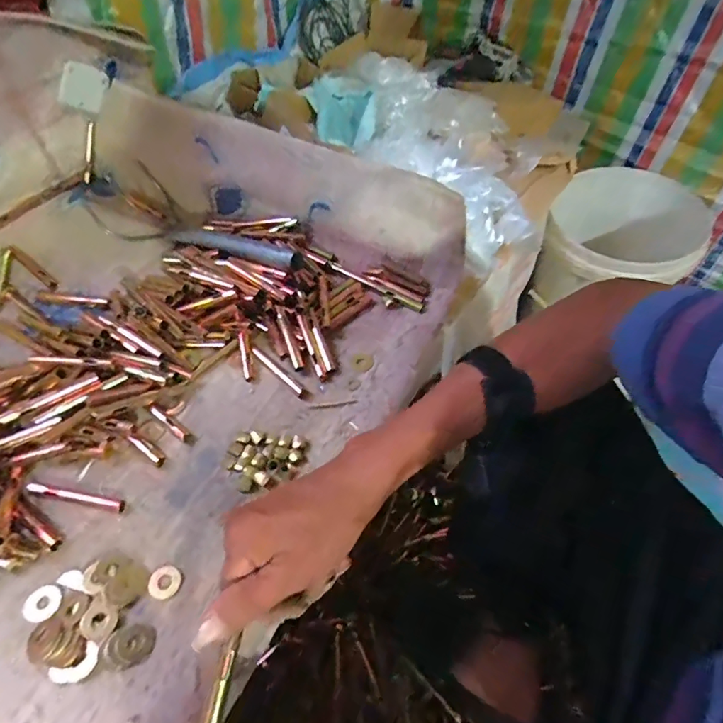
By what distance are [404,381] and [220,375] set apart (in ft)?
0.65

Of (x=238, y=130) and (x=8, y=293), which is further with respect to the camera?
(x=238, y=130)

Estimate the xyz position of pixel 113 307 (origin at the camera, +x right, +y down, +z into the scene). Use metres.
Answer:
(-0.298, -0.065, 0.555)

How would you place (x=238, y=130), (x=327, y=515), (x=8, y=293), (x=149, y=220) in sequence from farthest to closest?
(x=149, y=220) → (x=238, y=130) → (x=8, y=293) → (x=327, y=515)

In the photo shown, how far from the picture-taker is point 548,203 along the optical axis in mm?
1067

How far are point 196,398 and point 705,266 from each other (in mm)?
1269

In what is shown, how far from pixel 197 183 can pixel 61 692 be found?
59.8cm

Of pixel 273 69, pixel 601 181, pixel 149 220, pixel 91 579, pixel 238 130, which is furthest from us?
pixel 601 181

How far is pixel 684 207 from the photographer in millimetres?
1092

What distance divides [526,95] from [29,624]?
121.2 centimetres

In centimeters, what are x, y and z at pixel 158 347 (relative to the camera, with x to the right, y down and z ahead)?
(-21.3, -1.5, 48.5)

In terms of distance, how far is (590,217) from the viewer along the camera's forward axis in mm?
1094

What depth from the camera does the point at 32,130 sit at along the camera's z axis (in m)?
0.62

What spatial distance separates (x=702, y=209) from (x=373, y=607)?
1.16m

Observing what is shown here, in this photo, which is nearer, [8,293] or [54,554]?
[54,554]

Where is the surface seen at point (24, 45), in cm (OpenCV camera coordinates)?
(-40.8, -38.3, 55.9)

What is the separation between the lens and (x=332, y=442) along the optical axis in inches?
17.68

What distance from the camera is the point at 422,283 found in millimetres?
584

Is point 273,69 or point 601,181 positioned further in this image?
point 601,181

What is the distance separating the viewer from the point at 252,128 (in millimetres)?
592

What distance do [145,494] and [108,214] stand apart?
0.47m

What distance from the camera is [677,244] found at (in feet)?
3.88

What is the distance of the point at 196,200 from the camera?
2.247 ft
